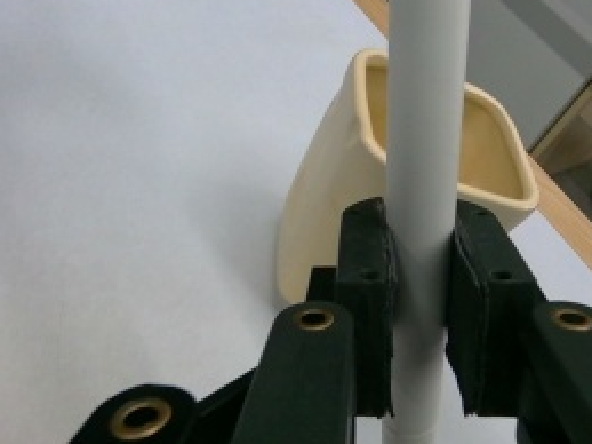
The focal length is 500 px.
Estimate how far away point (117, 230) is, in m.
0.234
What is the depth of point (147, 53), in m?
0.326
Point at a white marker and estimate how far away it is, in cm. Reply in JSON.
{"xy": [421, 106], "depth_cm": 8.1}
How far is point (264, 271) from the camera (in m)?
0.254
